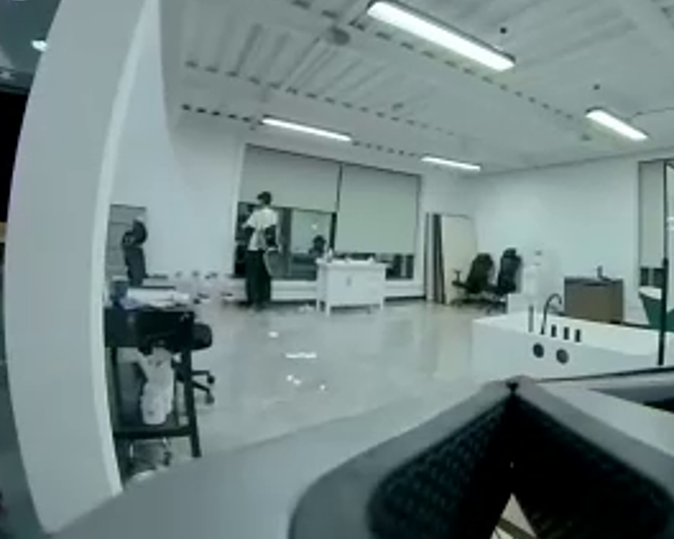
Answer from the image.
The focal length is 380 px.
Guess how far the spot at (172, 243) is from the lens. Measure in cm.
approx. 560.7 centimetres
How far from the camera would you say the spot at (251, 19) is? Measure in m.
approx. 2.627 metres
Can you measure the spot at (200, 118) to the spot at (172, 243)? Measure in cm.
approx. 169.6 centimetres
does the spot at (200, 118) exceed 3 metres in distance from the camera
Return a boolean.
true
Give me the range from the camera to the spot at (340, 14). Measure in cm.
approx. 266.7 centimetres
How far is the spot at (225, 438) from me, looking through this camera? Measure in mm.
approx. 2399 millimetres
